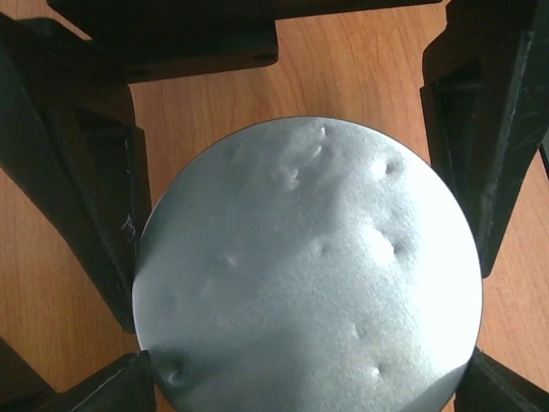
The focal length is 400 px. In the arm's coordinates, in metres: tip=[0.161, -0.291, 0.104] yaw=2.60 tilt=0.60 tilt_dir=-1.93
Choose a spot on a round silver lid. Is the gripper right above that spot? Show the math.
Round silver lid: pixel (308, 285)
Where the gripper would land: (306, 379)
Error right in the picture ≈ 0.001 m
Error up in the picture ≈ 0.023 m
Picture right, in the arm's axes = (cos(yaw), sin(yaw)) = (cos(2.60), sin(2.60)) = (-0.857, 0.516)
Picture up, in the arm's axes = (-sin(yaw), cos(yaw)) = (-0.516, -0.857)
Move = error right × picture right + error up × picture up = 0.001 × (-0.857, 0.516) + 0.023 × (-0.516, -0.857) = (-0.013, -0.019) m
New position = tip + move = (0.161, -0.291) + (-0.013, -0.019) = (0.148, -0.310) m
Distance to move = √((-0.013)² + (-0.019)²) = 0.023 m
Lined up (within 0.02 m)? 0.023 ≥ 0.02, so no
